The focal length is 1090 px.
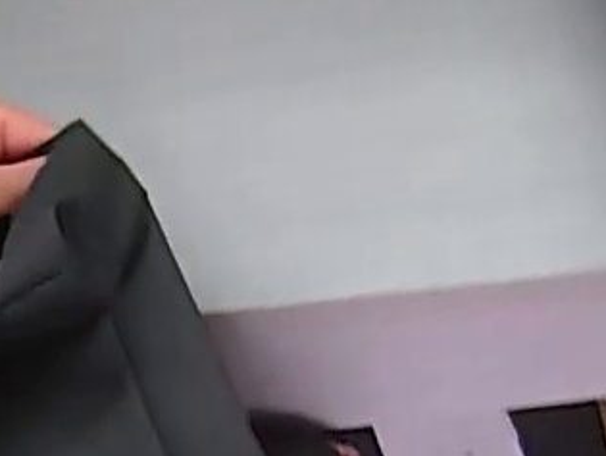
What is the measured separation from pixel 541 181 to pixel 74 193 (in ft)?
0.770

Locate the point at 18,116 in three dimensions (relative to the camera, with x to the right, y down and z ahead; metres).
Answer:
(-0.117, -0.046, 0.446)

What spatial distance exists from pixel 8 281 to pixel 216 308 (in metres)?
0.128

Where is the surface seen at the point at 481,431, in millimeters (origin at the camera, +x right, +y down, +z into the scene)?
(157, 177, 977)

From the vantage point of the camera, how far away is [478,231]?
0.508m

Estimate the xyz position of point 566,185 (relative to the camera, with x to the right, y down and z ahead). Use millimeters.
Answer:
(126, -20, 520)

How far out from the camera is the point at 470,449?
975 mm

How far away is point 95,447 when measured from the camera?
0.407 metres

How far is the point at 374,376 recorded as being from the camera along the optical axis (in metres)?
0.546

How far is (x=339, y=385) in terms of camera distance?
548mm

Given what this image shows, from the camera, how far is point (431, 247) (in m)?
0.503

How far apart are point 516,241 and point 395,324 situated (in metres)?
0.068

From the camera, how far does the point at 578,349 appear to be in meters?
0.550

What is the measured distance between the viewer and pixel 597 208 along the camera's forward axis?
0.512m

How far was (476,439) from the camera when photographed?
975mm
